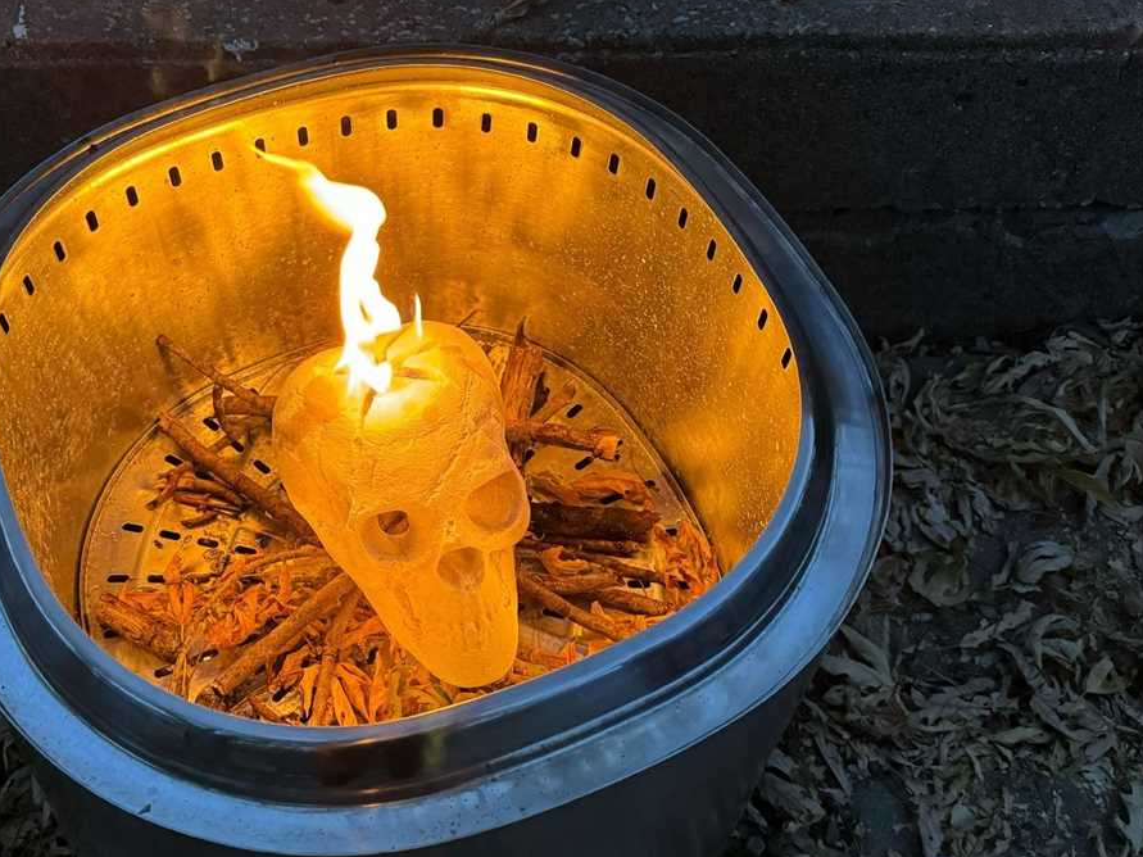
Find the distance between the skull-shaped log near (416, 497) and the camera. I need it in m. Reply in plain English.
Its depth is about 0.844 m.
